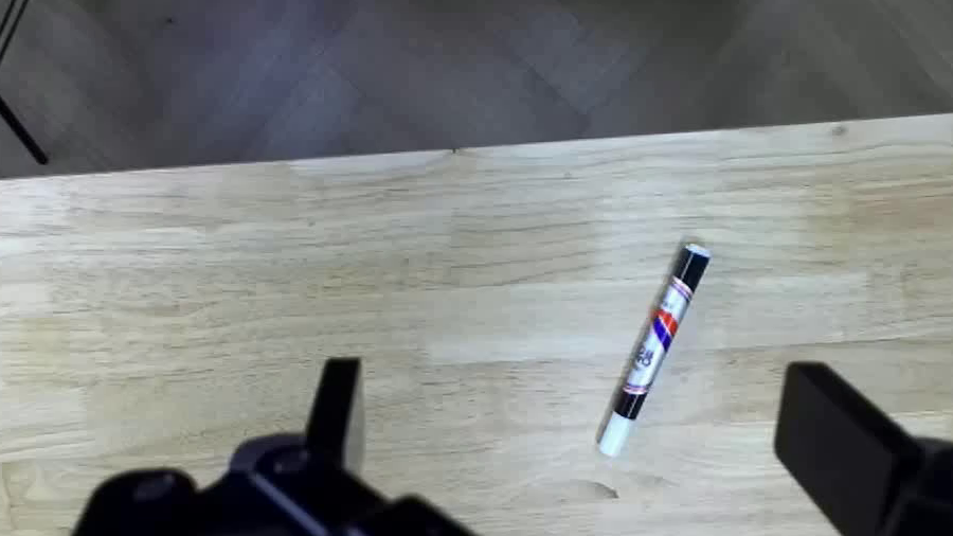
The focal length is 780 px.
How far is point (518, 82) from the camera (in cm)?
115.7
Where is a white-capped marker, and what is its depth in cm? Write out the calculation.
Location: (654, 344)
Edges: (604, 454), (699, 245)
Size in the image = √((699 − 604)² + (454 − 245)²) = 230 px
Real size ≈ 14.8 cm
Distance from the camera = focal length × real size ÷ size in the image = 780 × 14.8 ÷ 230 = 50.2 cm
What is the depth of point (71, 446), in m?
0.53
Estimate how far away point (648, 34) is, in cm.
114.1
